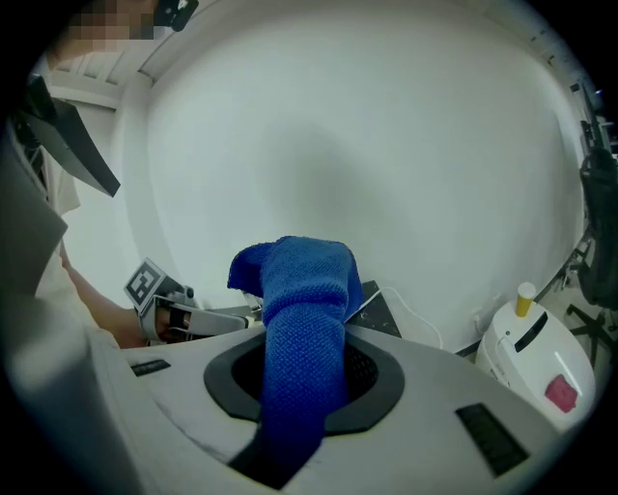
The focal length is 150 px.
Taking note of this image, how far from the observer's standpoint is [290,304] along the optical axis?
68 millimetres

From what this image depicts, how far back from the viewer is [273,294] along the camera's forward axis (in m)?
0.07

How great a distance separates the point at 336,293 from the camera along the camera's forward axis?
0.230 ft

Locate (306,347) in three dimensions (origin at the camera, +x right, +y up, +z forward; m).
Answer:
(-0.001, -0.043, 0.055)

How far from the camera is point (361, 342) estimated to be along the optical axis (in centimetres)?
6.7

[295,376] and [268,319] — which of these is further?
[268,319]

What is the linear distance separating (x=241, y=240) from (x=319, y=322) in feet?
2.30

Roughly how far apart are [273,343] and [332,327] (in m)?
0.03

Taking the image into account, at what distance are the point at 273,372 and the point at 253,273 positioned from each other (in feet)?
0.20

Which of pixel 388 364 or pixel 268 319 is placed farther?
pixel 268 319

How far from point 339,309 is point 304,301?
0.02 m

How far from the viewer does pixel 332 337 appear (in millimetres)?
61

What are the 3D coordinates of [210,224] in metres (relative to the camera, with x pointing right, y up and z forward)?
(-0.528, 0.120, 0.708)

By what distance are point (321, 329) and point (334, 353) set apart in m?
0.01

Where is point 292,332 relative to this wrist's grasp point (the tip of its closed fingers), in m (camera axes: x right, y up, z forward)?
(0.000, 0.016, -0.048)

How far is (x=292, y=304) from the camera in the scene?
0.222 feet

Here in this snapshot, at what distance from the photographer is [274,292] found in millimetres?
73

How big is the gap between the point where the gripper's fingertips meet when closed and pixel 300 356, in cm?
5.4

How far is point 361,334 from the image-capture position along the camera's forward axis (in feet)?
0.24

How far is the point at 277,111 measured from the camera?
54.9 centimetres

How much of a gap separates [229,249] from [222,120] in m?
0.74

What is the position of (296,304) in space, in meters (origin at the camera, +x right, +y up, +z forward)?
(-0.005, -0.028, 0.068)
